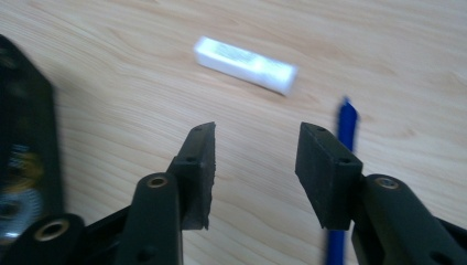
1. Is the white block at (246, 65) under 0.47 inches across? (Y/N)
N.
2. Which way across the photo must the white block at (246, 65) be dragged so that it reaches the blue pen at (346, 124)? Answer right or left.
Right.
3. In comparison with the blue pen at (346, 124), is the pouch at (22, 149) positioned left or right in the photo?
Left.
